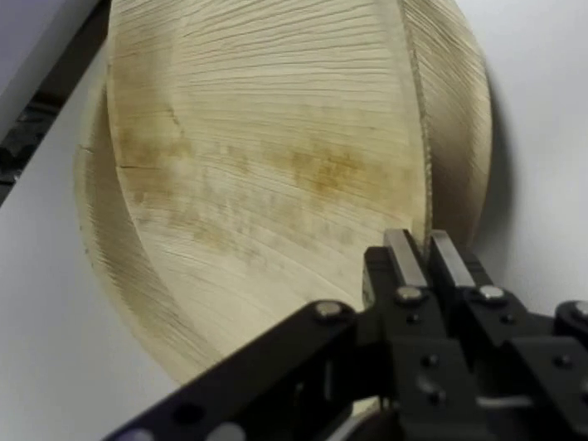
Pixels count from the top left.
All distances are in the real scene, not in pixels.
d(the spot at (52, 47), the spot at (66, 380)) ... 9.0 inches
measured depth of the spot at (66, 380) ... 15.2 inches
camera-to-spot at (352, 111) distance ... 8.0 inches
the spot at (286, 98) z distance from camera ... 8.7 inches
